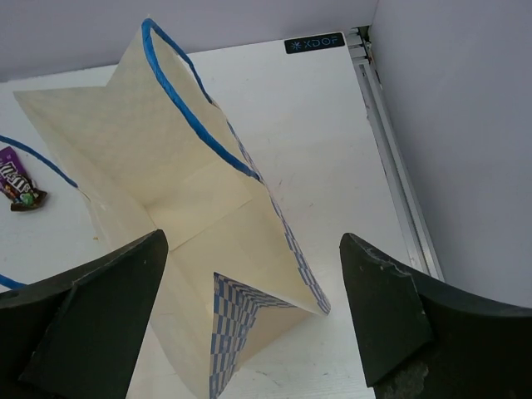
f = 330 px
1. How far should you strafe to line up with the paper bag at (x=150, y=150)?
126mm left
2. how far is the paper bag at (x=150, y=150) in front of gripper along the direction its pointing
roughly 199mm
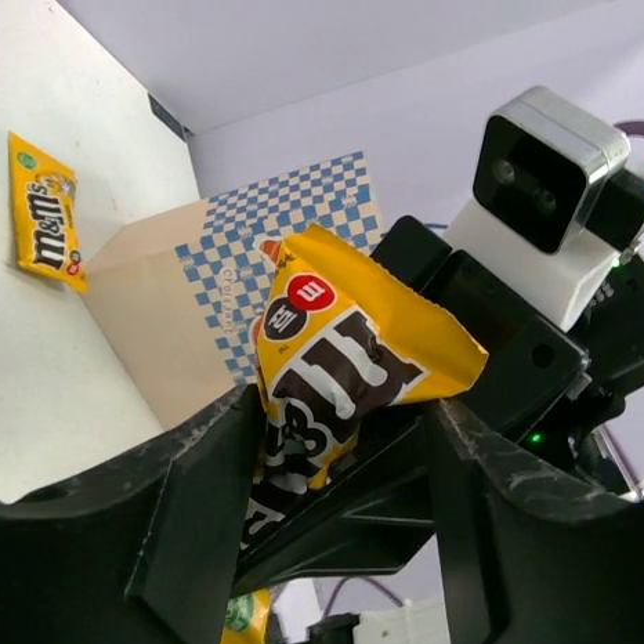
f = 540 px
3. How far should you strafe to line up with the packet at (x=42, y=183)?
271mm left
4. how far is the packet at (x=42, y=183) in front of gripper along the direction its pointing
roughly 314mm
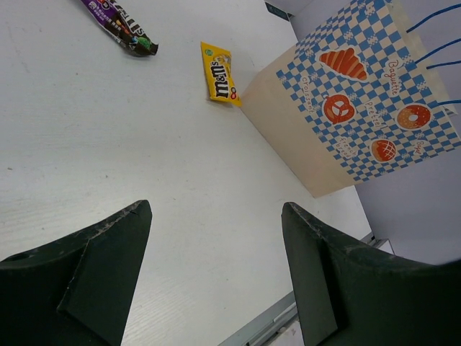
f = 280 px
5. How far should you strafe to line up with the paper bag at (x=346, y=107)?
200mm right
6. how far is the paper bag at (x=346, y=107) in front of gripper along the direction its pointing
roughly 292mm
